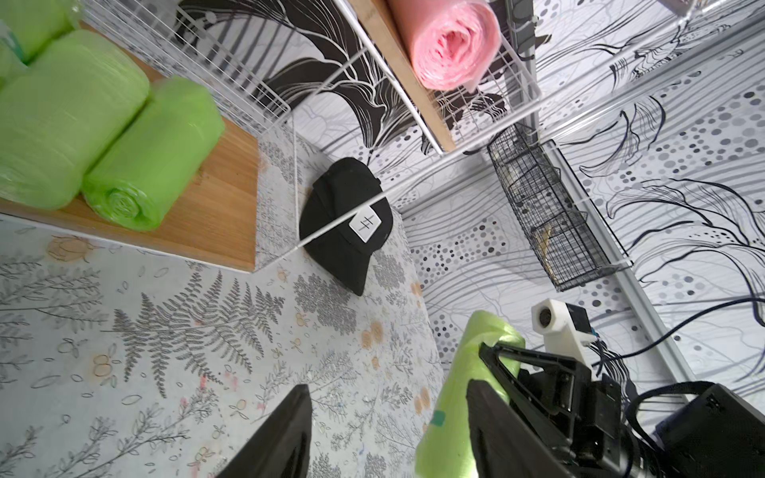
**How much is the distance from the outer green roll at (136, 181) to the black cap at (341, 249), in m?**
0.281 metres

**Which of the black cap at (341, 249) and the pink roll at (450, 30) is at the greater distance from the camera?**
the black cap

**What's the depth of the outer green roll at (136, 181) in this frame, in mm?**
189 millimetres

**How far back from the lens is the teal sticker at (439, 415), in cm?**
21.5 centimetres

